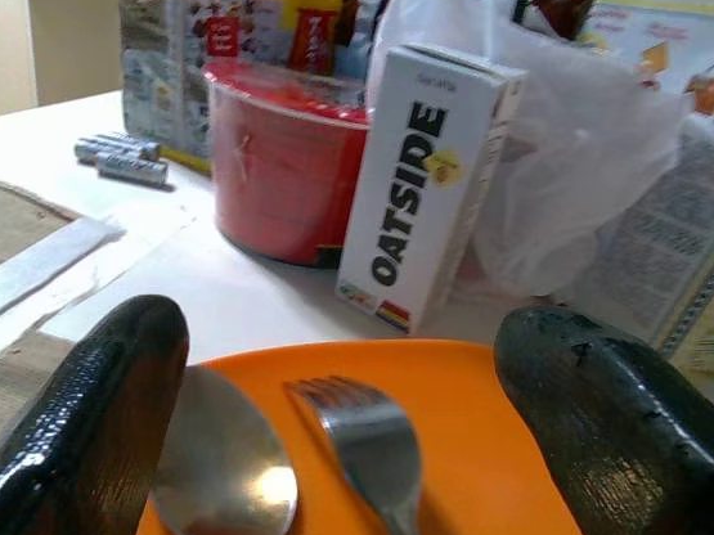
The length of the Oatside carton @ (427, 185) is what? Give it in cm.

Roughly 11.0 cm.

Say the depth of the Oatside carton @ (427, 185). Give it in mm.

198 mm.

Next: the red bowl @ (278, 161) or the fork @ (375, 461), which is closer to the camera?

The fork, by the look of it.

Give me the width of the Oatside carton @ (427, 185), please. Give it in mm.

Looks like 49 mm.

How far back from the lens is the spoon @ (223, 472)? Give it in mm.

It's about 140 mm away.

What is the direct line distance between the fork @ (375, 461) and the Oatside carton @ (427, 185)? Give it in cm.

Around 10.6 cm.

